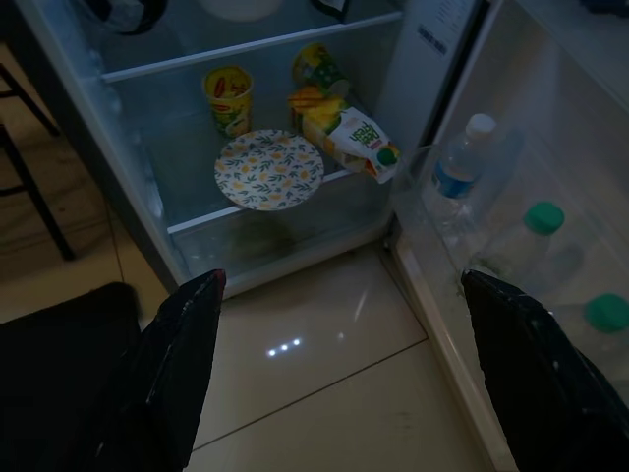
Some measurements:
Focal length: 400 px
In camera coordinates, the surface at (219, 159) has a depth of 547 mm.
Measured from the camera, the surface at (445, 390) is 657 mm away.
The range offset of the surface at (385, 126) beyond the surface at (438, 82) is 128 mm.
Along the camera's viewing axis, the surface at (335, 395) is 657 mm out.
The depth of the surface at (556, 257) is 411 mm.
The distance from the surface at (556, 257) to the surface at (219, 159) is 433 mm.
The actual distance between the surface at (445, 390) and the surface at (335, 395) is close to 186 mm.
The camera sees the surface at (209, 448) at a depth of 610 mm.
